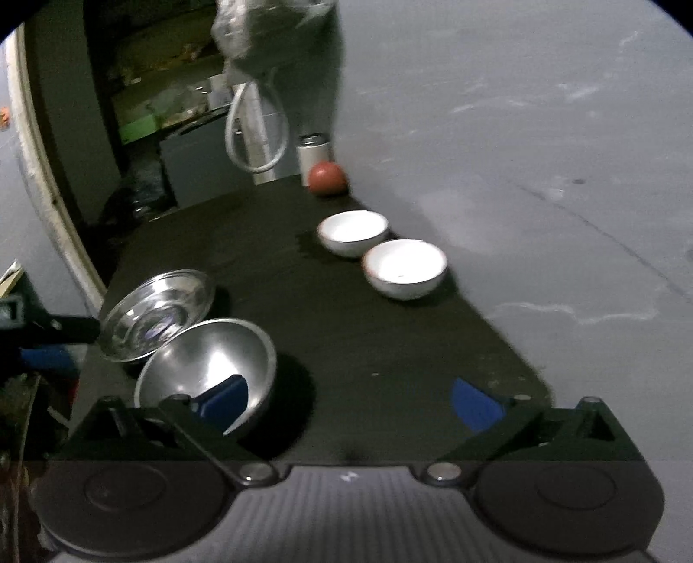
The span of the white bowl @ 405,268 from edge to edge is 3.4 in.
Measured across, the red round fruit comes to 2.8 in.
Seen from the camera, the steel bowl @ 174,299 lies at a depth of 14.9 in.
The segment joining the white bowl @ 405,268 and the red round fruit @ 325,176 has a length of 11.8 in.
